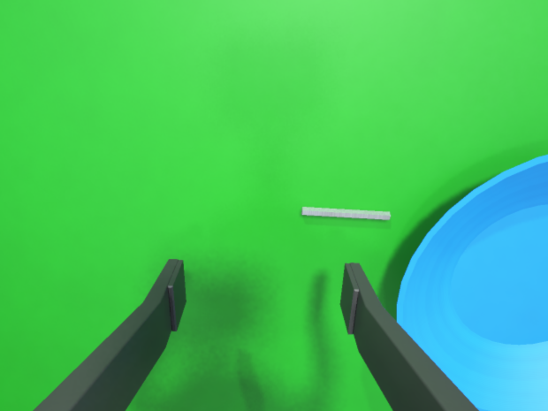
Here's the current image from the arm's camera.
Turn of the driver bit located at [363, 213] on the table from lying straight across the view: 3 degrees
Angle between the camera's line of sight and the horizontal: 68 degrees
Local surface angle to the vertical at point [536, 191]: 59 degrees
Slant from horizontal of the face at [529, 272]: 0 degrees
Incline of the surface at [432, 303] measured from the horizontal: 32 degrees
